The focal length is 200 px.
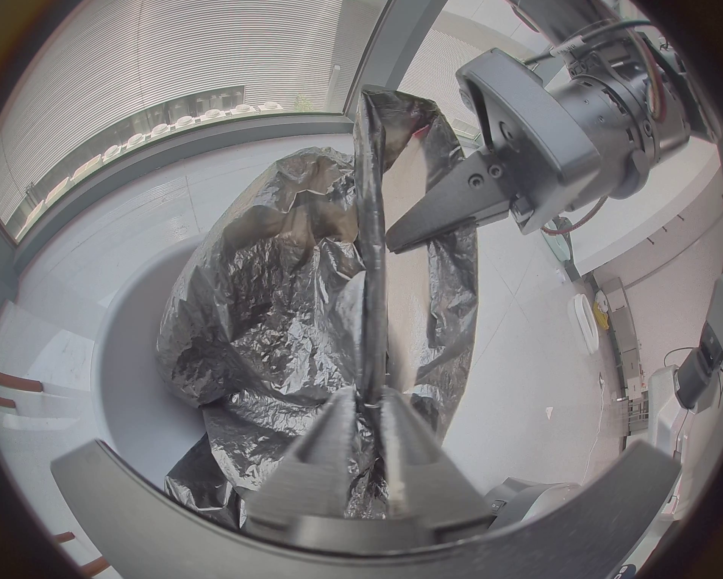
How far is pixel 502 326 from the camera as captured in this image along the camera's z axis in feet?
1.855

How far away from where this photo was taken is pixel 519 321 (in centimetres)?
61.1

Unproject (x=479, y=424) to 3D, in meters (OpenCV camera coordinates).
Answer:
(0.308, 0.353, 0.403)

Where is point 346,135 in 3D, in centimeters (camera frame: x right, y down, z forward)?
(-6.0, -62.7, 67.4)

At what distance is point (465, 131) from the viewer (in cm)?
120.8

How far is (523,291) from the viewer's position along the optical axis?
700mm

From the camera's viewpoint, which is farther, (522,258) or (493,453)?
(522,258)

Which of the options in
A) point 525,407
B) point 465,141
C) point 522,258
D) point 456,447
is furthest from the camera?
point 465,141

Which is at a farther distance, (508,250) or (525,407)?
(508,250)

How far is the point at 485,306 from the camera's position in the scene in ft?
1.856

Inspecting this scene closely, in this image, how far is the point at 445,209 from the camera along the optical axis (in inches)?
3.29

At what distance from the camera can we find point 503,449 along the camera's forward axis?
395 millimetres

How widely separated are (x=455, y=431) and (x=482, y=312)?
353 millimetres

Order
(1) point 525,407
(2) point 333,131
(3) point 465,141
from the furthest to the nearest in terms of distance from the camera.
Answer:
(3) point 465,141 → (2) point 333,131 → (1) point 525,407

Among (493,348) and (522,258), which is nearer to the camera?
(493,348)

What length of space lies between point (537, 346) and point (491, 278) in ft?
1.170

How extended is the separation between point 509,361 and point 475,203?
671mm

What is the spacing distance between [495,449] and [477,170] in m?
0.680

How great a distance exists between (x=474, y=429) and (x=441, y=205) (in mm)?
564

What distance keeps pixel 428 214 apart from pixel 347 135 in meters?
0.830

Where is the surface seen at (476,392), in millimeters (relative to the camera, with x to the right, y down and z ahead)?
(304, 271, 438)

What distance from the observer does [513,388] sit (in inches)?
19.24

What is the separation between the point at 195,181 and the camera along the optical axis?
379 millimetres
